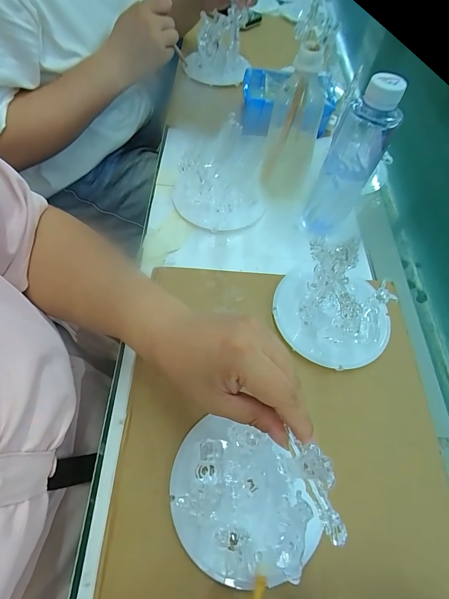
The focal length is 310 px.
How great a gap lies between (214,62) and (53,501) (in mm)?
701

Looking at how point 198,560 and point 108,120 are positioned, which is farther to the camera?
point 108,120

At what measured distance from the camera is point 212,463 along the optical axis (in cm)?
26.0

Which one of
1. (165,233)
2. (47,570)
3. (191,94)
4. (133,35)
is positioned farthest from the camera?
(191,94)

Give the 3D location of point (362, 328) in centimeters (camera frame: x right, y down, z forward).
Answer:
(14.4, 3.0, 32.0)

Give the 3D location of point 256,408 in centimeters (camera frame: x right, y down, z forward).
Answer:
(2.2, 7.3, 20.4)

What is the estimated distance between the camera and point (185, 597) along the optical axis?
231 mm

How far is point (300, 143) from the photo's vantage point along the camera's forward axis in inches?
15.93

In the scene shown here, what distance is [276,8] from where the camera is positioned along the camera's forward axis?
0.798 meters

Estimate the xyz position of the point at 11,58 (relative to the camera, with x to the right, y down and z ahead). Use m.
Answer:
(-0.269, -0.304, 0.386)

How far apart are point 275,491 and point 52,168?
59.1cm

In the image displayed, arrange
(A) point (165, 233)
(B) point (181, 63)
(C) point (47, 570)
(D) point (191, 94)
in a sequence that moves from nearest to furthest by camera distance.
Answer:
(C) point (47, 570) → (A) point (165, 233) → (B) point (181, 63) → (D) point (191, 94)

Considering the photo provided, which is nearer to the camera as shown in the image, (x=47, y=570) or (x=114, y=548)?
(x=114, y=548)

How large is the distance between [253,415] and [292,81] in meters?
0.347

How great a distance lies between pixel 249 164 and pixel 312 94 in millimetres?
111

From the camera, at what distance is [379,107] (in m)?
0.285

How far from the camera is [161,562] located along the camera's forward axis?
0.243m

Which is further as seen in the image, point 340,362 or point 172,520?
point 340,362

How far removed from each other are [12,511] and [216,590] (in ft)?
0.526

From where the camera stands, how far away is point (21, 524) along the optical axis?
19.1 cm

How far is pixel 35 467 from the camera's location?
202 mm

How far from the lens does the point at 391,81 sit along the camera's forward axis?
27.3 cm

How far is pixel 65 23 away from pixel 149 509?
1.983 feet
